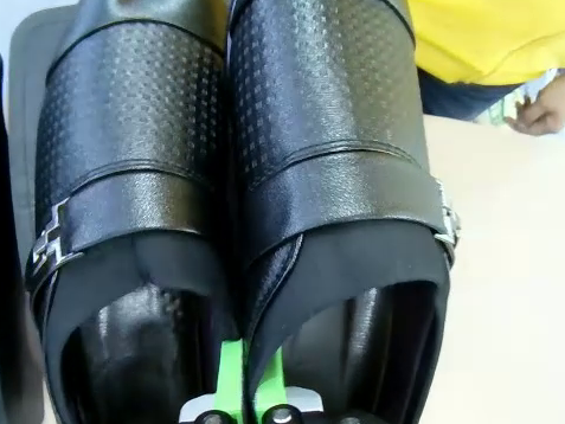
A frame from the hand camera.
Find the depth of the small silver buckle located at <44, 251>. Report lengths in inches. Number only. 5
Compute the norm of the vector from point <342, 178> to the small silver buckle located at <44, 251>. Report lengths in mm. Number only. 93
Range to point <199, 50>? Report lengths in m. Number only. 0.15
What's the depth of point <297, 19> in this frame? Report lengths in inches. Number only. 5
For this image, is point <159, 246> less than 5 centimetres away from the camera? No
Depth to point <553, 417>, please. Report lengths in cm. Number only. 35
